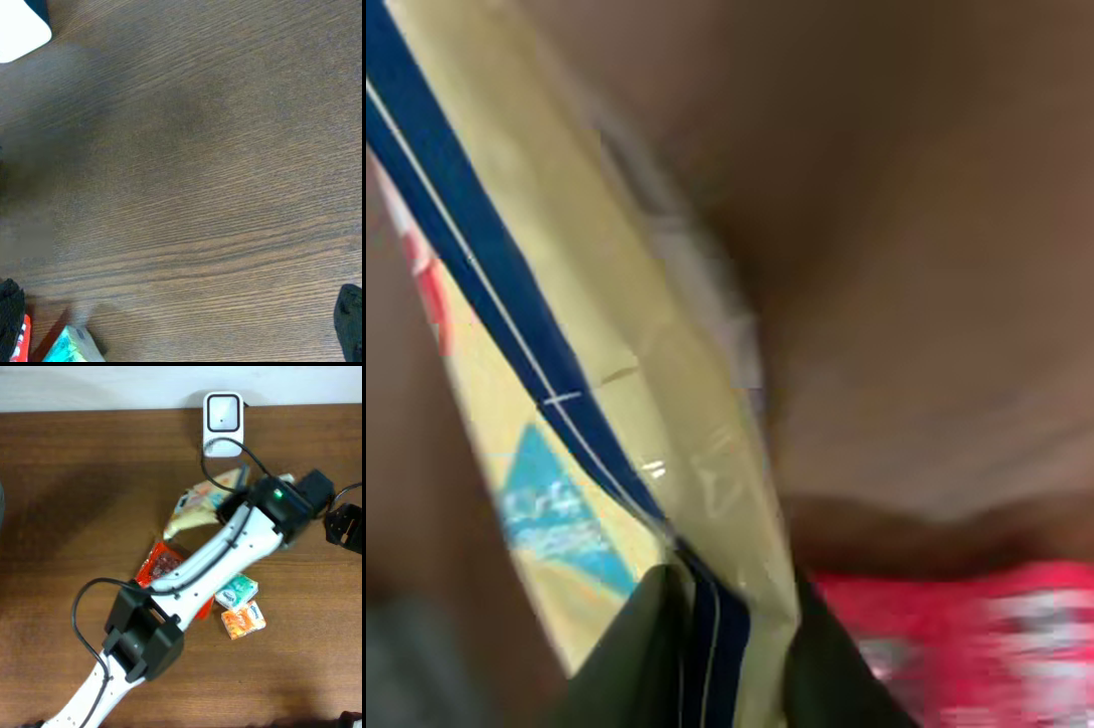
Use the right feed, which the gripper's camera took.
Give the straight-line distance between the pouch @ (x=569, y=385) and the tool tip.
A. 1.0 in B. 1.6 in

B

